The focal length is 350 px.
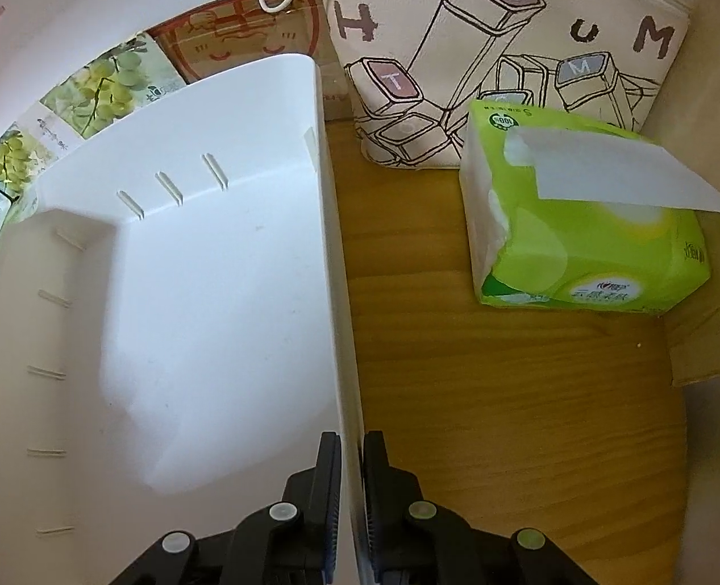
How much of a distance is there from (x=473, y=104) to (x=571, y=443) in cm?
17.6

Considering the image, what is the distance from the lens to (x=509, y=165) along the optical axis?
0.433 ft

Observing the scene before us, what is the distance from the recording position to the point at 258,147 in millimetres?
196

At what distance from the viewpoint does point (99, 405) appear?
0.567 feet

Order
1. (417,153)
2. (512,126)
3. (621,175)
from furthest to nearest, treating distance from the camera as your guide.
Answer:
(417,153), (512,126), (621,175)

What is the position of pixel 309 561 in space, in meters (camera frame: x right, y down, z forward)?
(-0.010, 0.054, 0.055)

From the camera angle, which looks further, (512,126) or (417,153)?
(417,153)

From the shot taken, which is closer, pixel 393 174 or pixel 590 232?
pixel 590 232

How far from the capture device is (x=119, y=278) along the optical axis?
0.666ft

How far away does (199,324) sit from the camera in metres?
0.182

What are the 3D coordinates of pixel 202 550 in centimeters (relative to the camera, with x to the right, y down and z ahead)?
(-3.5, 5.5, 5.6)

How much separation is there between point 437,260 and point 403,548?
148 millimetres

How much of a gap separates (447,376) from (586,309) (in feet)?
0.295

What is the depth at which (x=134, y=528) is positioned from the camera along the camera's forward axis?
143mm

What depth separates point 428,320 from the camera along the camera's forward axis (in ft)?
0.569

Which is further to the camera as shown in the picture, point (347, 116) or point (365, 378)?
point (347, 116)

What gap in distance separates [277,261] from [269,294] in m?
0.019

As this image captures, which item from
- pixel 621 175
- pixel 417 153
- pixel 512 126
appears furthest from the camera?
pixel 417 153

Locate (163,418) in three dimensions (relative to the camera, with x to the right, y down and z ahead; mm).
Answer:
(-111, 67, 166)

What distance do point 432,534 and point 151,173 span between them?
0.243 meters

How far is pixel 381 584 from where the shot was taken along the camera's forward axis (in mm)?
56

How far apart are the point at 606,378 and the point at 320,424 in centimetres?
15.3

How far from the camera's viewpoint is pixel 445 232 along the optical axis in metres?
0.191
